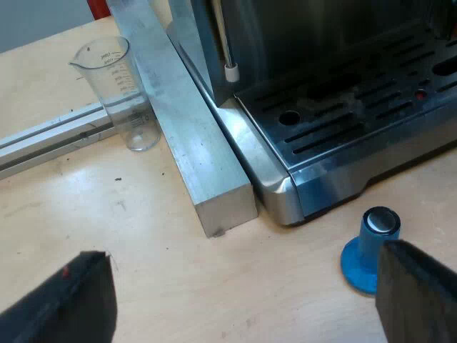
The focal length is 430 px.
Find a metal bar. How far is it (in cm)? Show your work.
Position in the image: (186, 136)
Opposite edges: (157, 120), (203, 100)
Apparent size = √((203 - 157)² + (120 - 100)²) = 50 px
Actual size ≈ 5.0 cm
Depth = focal length × actual size / apparent size = 430 × 5.0 / 50 = 43.0 cm
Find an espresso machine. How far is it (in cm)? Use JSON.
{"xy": [343, 107], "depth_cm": 38.9}
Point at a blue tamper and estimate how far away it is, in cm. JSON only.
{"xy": [371, 246], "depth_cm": 30.3}
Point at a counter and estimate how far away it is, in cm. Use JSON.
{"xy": [157, 250], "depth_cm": 39.4}
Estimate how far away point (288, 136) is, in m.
0.38
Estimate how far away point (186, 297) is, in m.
0.36
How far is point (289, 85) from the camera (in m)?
0.42
